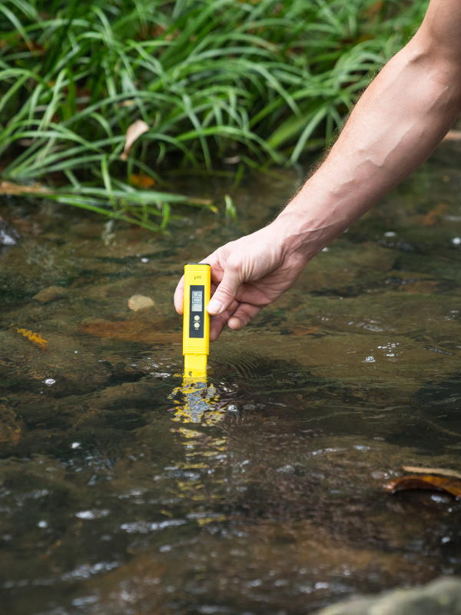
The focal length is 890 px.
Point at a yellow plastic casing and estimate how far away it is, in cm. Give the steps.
Pixel: (195, 318)
Endpoints: (195, 377), (197, 264)
Apparent size = √((197 - 195)² + (377 - 264)²) = 113 px
True size ≈ 13.2 cm
Distance from the camera = focal length · true size / apparent size = 890 · 13.2 / 113 = 104.0 cm
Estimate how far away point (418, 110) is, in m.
1.032
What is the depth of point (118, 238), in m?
1.462
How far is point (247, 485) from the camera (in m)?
0.884
